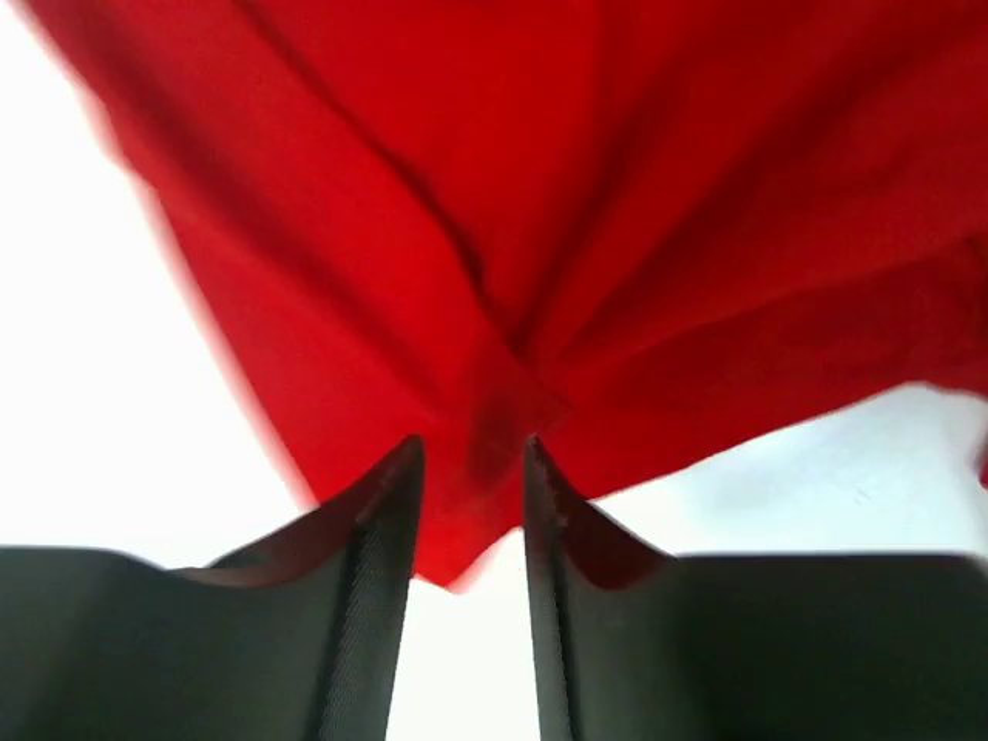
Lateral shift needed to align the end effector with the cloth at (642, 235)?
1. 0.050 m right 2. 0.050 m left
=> 1
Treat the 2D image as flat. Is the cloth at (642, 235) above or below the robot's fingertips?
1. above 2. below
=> 1
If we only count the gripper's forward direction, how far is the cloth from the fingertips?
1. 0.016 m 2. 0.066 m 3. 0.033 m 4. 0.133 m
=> 2
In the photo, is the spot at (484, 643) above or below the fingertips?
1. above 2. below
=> 2
